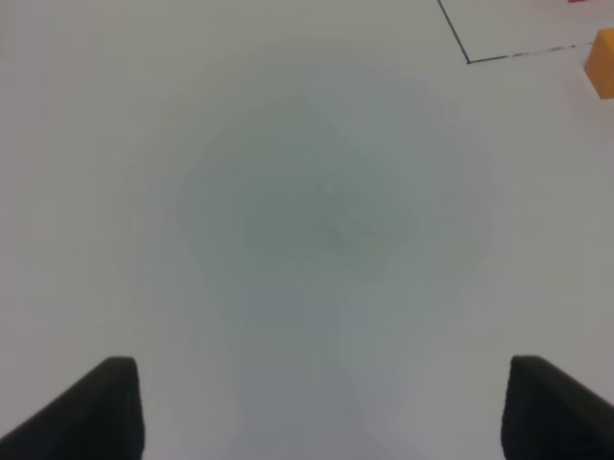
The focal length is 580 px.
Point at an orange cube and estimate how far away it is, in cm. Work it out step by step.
Position in the image: (602, 63)
Edges: (599, 30), (599, 96)
Size in the image = 96 - 30 = 66 px
Actual size: about 5.5 cm
Distance = focal length * actual size / size in the image = 580 * 5.5 / 66 = 48.3 cm
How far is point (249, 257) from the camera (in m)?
0.417
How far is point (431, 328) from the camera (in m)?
0.377
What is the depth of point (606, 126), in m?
0.467
